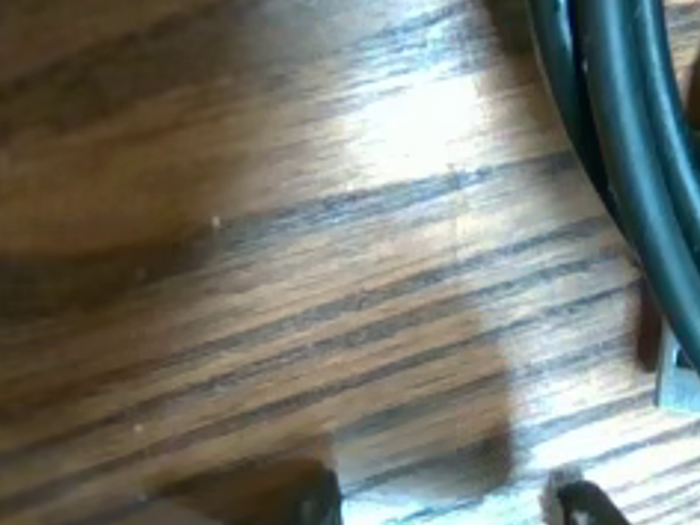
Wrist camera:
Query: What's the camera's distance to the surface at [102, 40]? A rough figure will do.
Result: That's 8 cm.
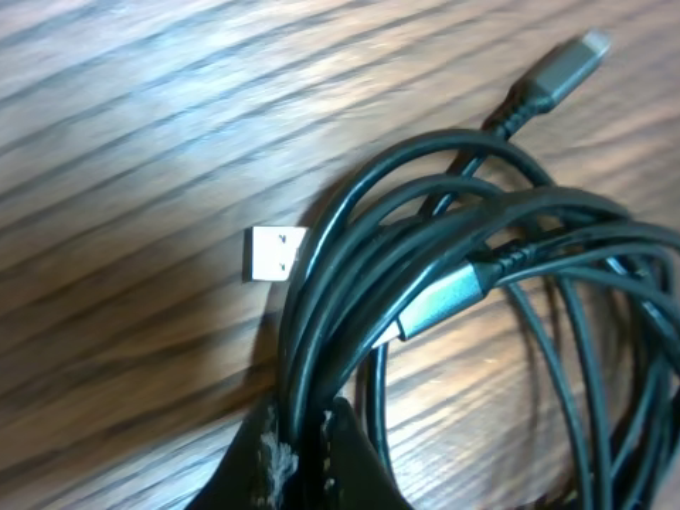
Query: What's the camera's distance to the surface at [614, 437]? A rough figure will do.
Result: That's 15 cm.
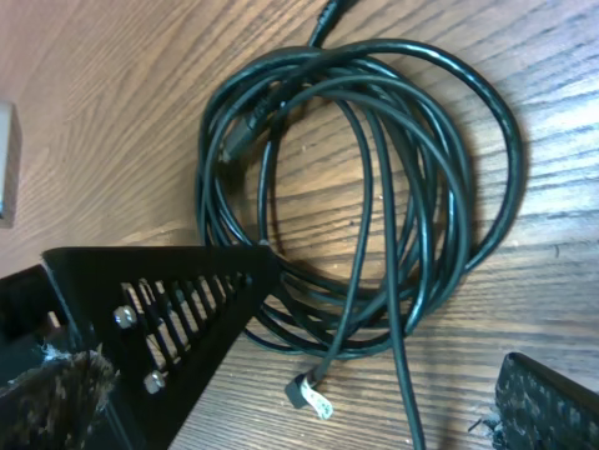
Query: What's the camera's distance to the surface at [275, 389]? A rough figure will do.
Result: That's 21 cm.
